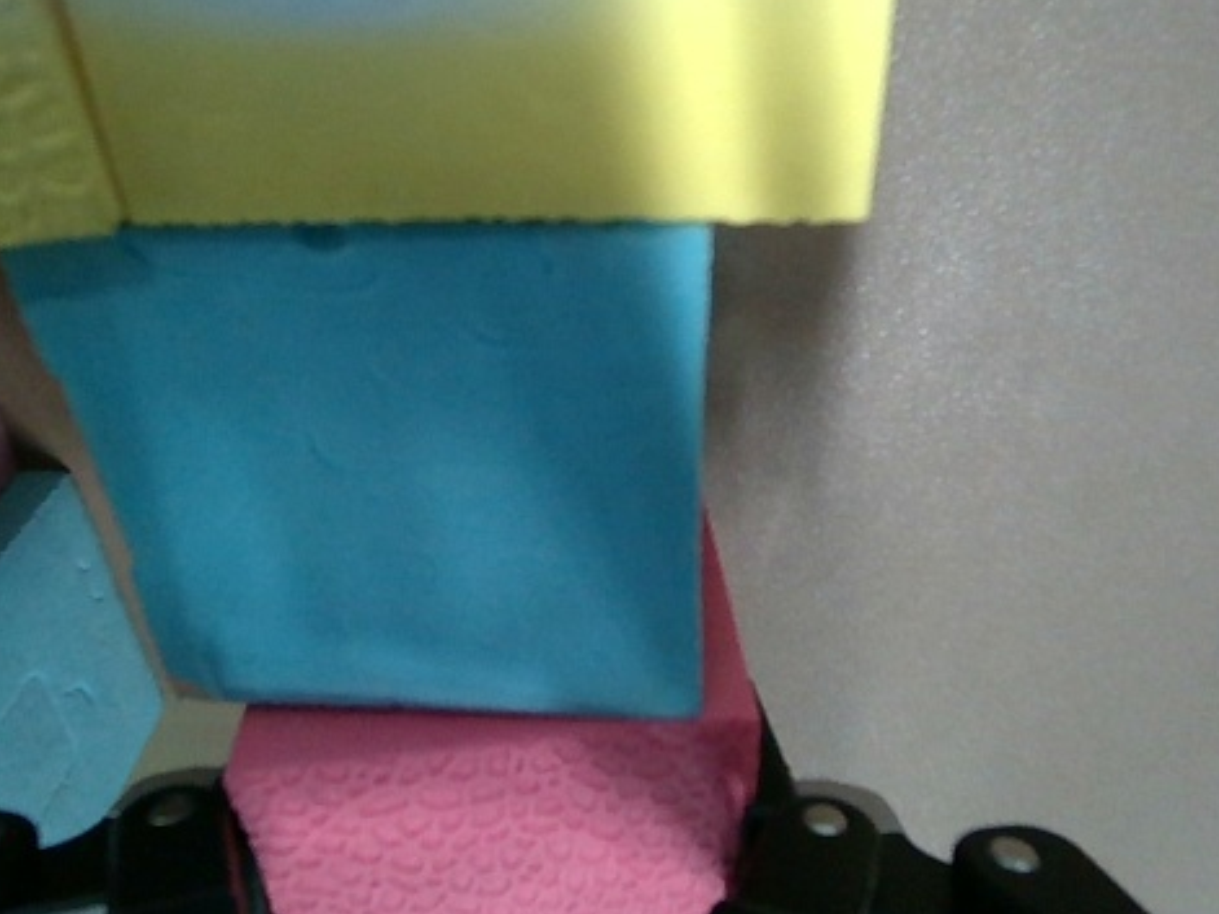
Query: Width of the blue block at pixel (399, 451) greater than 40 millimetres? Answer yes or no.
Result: yes
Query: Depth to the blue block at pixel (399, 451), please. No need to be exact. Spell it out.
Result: ninety-two millimetres
